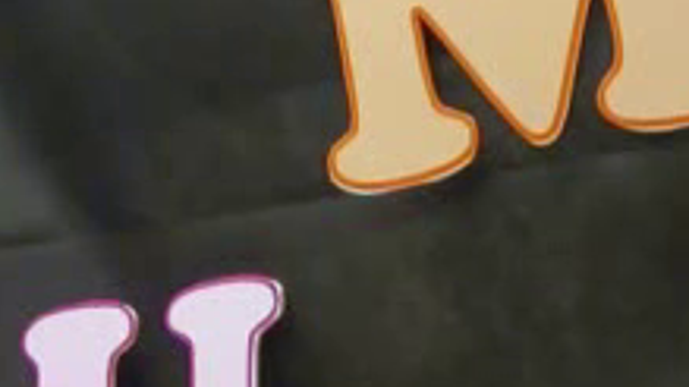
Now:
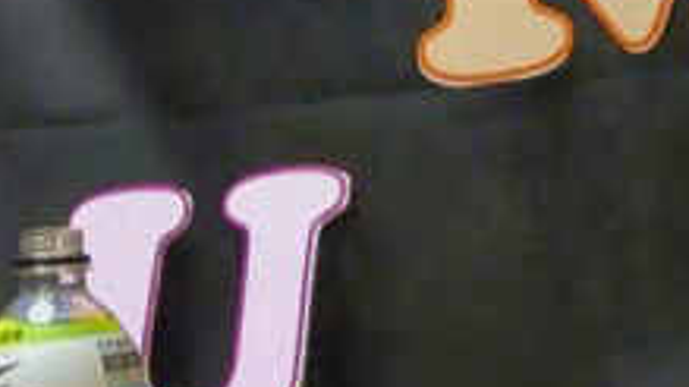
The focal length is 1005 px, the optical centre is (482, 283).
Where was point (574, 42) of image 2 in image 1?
[479, 140]
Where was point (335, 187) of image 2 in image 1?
[268, 295]
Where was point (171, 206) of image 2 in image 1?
[117, 321]
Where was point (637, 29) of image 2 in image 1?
[539, 122]
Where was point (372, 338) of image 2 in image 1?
out of view
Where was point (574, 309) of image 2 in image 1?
out of view
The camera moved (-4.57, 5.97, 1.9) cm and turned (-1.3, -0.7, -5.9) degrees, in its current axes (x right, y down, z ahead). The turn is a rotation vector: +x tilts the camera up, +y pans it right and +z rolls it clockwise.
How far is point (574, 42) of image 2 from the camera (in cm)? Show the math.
Same point in image 1: (479, 140)
Lens distortion: too large to triangulate
Estimated depth ≈ 71.2 cm
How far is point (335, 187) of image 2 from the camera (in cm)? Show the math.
Same point in image 1: (268, 295)
Lens distortion: too large to triangulate
Estimated depth ≈ 76.9 cm
